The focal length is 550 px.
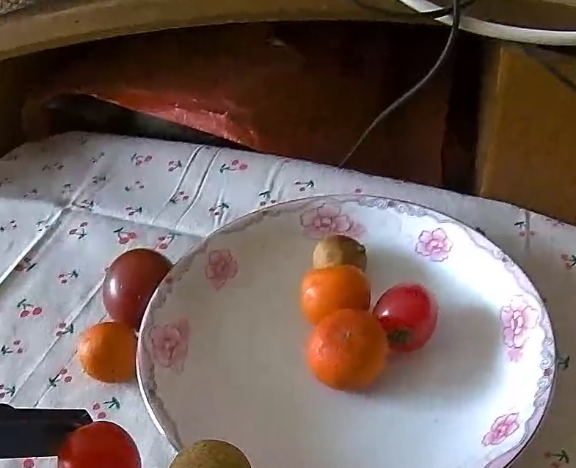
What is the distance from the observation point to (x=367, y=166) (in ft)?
1.33

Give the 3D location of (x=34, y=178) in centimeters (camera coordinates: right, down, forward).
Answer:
(-19.6, -5.1, 39.8)

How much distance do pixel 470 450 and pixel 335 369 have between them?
2.54 inches

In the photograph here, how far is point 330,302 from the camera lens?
243 mm

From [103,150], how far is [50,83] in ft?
0.29

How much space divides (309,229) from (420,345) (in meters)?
0.09

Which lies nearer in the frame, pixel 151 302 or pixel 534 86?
pixel 151 302

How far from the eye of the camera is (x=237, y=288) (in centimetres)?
27.6

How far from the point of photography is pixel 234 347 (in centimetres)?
25.2

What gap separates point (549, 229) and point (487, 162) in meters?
0.05

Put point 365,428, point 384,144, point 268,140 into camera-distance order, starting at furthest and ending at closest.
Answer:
point 384,144 → point 268,140 → point 365,428

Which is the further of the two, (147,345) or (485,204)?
(485,204)

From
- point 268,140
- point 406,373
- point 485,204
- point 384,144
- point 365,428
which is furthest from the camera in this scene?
point 384,144

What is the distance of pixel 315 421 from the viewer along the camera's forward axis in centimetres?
21.9

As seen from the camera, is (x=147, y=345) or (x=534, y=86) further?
(x=534, y=86)

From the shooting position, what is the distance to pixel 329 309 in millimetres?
243

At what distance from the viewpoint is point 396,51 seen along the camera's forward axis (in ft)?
1.57

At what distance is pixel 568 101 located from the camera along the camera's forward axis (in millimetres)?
272

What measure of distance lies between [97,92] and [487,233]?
0.31 meters

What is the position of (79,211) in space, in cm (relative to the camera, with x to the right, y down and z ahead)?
(-14.2, -1.9, 35.8)

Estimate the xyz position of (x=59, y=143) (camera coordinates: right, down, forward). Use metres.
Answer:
(-0.192, -0.085, 0.438)

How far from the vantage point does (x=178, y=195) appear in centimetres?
36.3
